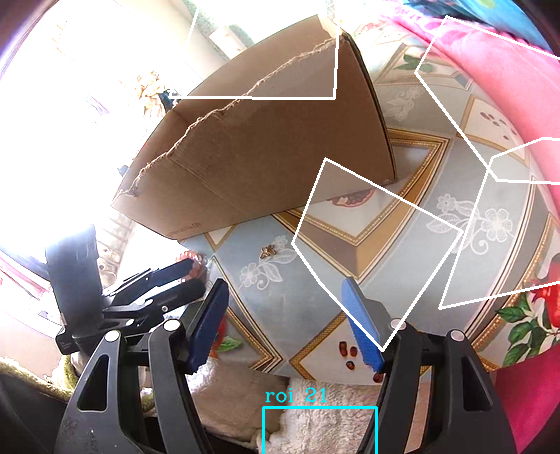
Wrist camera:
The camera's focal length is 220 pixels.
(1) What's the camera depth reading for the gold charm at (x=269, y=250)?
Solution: 17.8cm.
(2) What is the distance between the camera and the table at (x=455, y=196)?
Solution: 10.4cm.
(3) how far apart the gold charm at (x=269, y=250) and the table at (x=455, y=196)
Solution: 14.7cm.
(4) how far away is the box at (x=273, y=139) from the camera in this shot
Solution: 11.8cm.
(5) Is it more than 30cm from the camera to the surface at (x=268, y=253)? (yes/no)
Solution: No.
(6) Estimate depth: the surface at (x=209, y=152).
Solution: 12.7cm.
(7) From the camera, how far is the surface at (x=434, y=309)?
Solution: 8.9cm.
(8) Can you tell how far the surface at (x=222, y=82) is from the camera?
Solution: 25.1cm.
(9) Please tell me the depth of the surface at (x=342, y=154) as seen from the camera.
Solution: 12.4cm.
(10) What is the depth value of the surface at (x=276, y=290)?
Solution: 15.7cm.
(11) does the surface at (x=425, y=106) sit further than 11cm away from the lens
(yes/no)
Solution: Yes.
